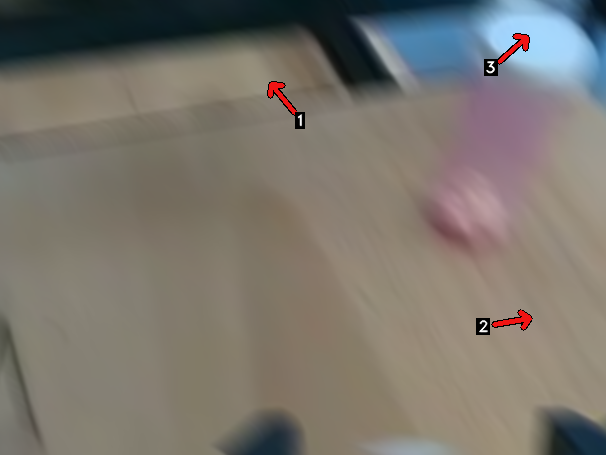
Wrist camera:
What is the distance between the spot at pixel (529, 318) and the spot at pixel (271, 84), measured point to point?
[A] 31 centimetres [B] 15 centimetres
[A] 31 centimetres
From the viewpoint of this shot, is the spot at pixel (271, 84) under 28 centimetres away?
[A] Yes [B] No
[B] No
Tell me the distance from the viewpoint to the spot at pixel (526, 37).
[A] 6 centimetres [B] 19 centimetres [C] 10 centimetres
[B] 19 centimetres
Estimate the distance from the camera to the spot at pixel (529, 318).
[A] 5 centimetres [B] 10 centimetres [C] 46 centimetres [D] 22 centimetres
[D] 22 centimetres
